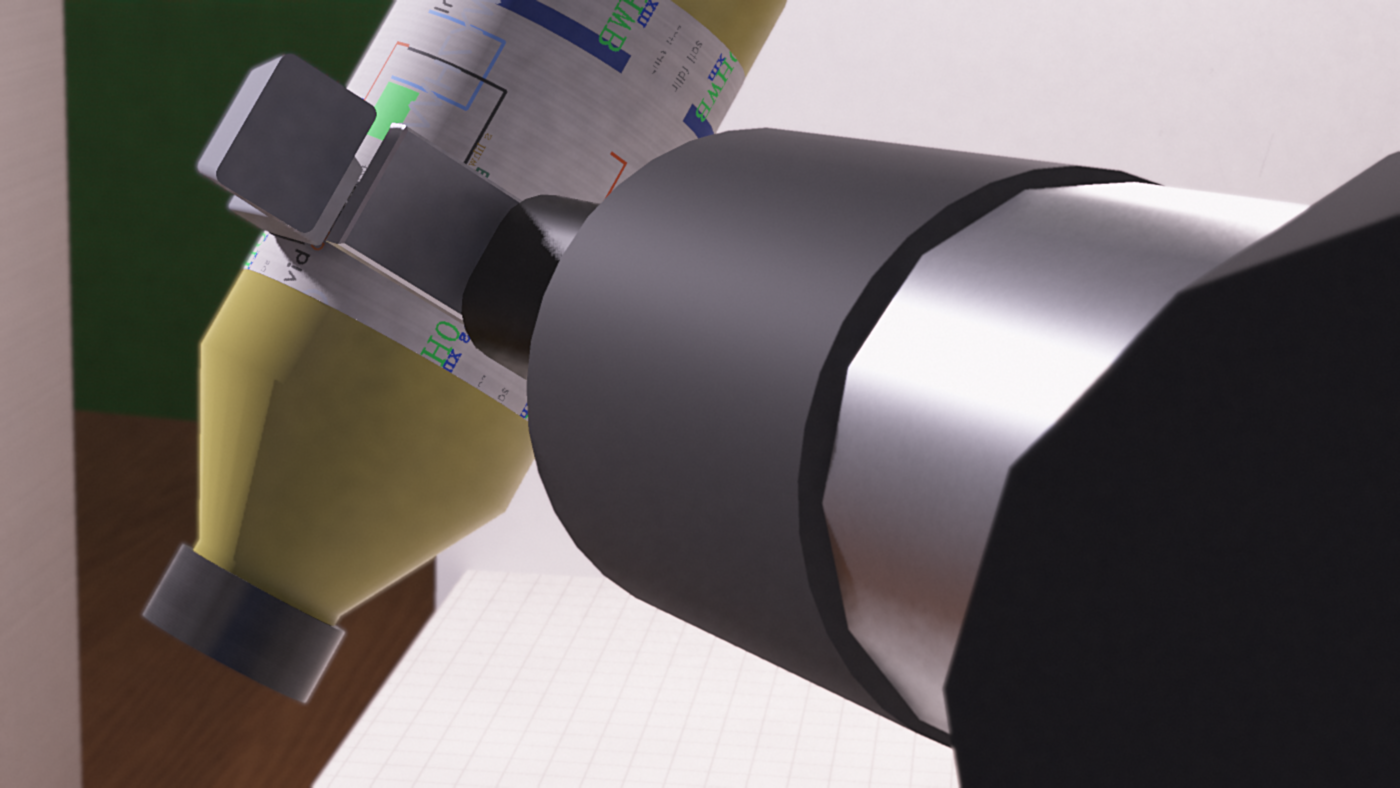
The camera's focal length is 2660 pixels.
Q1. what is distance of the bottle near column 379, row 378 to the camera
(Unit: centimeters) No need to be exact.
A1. 41cm

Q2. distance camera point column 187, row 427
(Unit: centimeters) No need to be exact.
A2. 408cm

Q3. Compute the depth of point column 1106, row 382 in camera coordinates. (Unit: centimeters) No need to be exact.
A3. 19cm

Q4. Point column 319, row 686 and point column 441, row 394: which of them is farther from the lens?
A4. point column 319, row 686

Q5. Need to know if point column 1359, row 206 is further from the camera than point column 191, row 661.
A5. no

